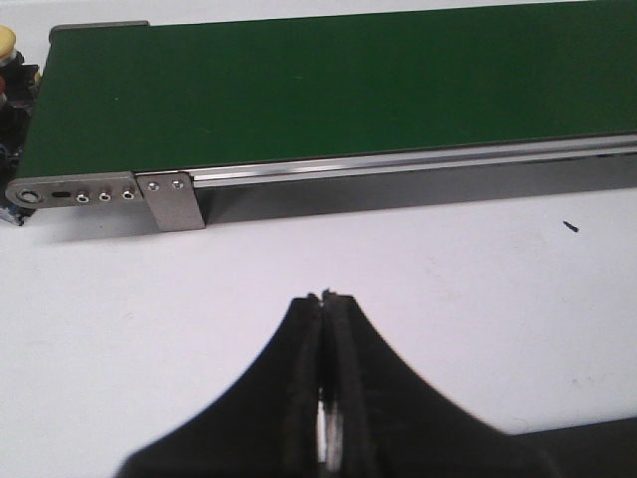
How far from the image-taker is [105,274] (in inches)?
13.86

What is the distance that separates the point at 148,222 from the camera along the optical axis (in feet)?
1.235

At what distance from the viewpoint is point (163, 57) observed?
0.376 m

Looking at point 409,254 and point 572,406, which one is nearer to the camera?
point 572,406

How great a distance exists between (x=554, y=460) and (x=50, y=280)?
1.142 ft

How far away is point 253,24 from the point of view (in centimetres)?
40.1

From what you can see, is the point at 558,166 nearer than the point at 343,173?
No

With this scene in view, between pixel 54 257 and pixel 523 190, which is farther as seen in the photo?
pixel 523 190

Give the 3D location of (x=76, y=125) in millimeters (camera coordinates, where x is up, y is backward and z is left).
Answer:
(62, -335, 166)

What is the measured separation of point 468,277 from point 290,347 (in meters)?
0.291

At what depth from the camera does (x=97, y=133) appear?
33.2cm

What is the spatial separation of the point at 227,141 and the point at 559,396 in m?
0.275

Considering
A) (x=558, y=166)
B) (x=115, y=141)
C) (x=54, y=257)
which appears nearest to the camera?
(x=115, y=141)

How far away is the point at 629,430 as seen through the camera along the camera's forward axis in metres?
0.305

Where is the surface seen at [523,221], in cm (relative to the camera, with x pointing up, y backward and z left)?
(-0.4, -38.9, -16.1)

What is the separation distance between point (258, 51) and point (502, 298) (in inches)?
10.32

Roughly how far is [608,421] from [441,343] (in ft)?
0.362

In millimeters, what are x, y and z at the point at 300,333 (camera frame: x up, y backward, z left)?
(-24, -100, 4)

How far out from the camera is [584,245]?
373 millimetres

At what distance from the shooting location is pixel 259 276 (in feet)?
1.170

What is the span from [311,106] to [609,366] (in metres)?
0.270

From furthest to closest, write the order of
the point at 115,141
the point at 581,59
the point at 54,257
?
the point at 581,59 > the point at 54,257 > the point at 115,141

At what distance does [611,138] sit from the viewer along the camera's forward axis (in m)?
0.347
